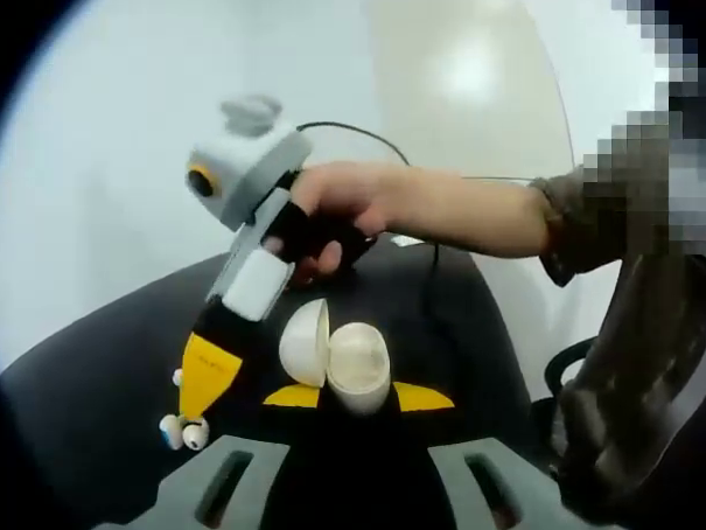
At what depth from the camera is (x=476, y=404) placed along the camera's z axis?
0.333ft

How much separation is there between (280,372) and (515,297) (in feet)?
2.273

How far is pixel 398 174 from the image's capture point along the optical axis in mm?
172

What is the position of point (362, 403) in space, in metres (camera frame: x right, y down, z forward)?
(0.004, 0.056, 0.089)

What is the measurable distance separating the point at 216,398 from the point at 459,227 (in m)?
0.195

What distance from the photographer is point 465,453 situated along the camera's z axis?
0.050 meters

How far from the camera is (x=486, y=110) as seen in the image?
49.6cm

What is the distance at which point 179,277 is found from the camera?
0.470 metres

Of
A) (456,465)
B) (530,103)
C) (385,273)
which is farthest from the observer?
(530,103)

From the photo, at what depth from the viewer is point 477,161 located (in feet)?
1.823

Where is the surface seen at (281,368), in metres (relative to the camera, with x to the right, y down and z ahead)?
(-0.050, 0.071, 0.156)

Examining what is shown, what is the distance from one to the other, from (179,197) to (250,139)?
1.968ft

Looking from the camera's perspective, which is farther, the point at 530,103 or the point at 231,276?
the point at 530,103

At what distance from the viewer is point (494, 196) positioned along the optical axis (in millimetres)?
171

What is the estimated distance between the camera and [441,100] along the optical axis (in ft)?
1.729

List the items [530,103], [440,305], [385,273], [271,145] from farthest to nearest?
[530,103] > [385,273] > [440,305] > [271,145]

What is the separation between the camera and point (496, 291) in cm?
62.2

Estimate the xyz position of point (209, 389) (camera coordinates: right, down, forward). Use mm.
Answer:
(-70, 60, 94)

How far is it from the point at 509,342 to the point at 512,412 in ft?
0.223

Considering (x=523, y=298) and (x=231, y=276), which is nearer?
(x=231, y=276)

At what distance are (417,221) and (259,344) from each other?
6.31 inches

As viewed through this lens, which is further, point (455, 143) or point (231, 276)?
point (455, 143)

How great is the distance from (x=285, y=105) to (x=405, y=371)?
2.636 ft
